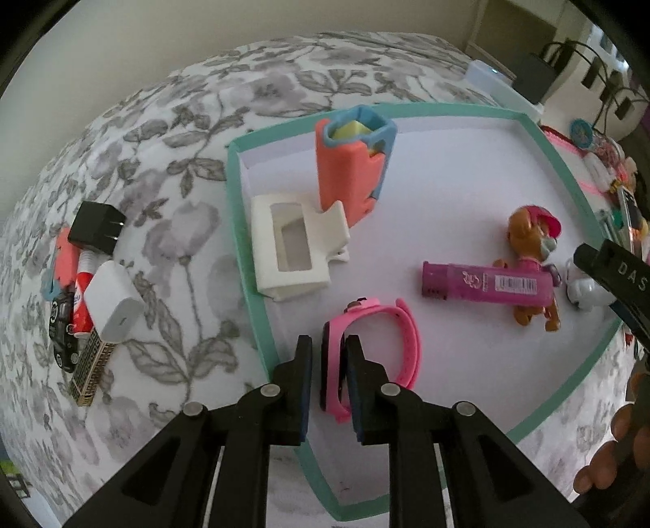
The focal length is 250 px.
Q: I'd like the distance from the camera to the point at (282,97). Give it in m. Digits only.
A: 0.185
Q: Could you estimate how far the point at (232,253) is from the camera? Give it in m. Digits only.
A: 0.145
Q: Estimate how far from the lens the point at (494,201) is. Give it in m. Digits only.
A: 0.148
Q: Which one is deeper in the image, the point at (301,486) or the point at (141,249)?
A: point at (141,249)
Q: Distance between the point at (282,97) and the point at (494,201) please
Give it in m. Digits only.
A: 0.202
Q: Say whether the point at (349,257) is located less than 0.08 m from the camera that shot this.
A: no
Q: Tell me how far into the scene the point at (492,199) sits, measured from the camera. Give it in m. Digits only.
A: 0.148
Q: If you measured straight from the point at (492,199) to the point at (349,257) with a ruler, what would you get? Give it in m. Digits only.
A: 0.122
